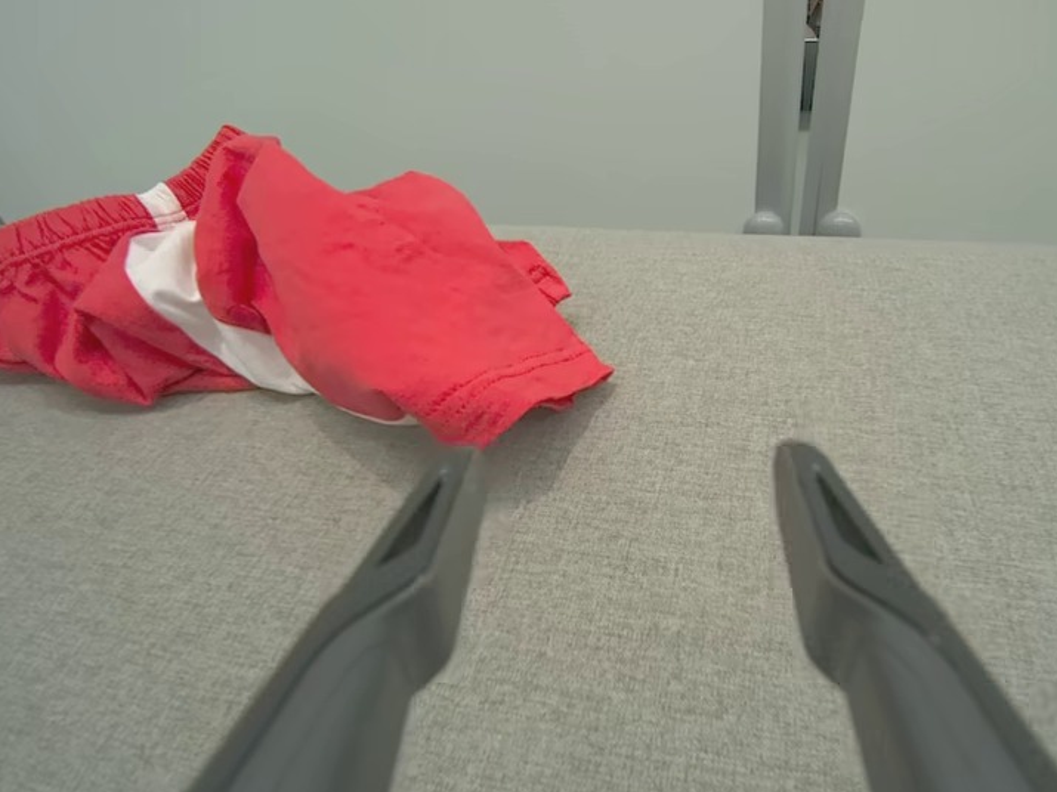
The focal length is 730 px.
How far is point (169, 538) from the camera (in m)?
0.240
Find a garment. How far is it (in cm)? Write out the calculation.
Pixel: (238, 280)
Endpoints: (261, 386), (290, 155)
Size in the image = sqrt((290 - 261)^2 + (386 - 155)^2) = 233 px
Physical size ≈ 8.9 cm
Depth = focal length * physical size / size in the image = 730 * 8.9 / 233 = 27.9 cm
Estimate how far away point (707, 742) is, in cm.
17.7
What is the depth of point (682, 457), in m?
0.250
